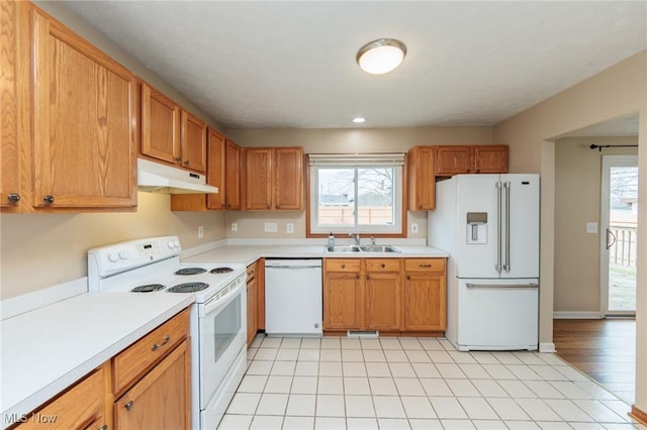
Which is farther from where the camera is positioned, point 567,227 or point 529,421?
point 567,227

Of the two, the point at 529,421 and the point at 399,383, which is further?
the point at 399,383

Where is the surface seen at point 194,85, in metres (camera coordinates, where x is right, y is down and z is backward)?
(-1.08, -1.09, -2.31)

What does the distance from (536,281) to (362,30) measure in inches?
106

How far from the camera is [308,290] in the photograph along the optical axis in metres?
2.93

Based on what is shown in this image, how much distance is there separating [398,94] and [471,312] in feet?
7.12

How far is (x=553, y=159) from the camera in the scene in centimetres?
267

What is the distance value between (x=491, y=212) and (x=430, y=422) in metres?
1.85

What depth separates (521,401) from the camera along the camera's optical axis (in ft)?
6.44

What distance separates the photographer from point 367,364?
2420 millimetres

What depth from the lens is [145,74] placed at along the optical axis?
6.63 ft

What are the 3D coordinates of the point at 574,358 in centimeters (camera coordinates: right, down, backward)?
(231, 132, -253)

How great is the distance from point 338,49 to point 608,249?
4.08m

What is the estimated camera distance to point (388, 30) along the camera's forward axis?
1604 millimetres

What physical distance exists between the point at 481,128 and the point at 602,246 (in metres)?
2.07

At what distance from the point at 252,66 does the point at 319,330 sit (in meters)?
2.54

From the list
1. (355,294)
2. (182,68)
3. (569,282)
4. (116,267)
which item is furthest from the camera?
(569,282)

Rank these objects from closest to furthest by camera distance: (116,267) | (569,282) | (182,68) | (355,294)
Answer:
1. (116,267)
2. (182,68)
3. (355,294)
4. (569,282)

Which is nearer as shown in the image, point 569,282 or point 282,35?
point 282,35

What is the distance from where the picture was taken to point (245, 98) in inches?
101

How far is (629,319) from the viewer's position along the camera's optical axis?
3.39m

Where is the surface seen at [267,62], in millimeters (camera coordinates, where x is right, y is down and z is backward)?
(-395, -1077, -1939)

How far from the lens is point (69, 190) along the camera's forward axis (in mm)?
1126
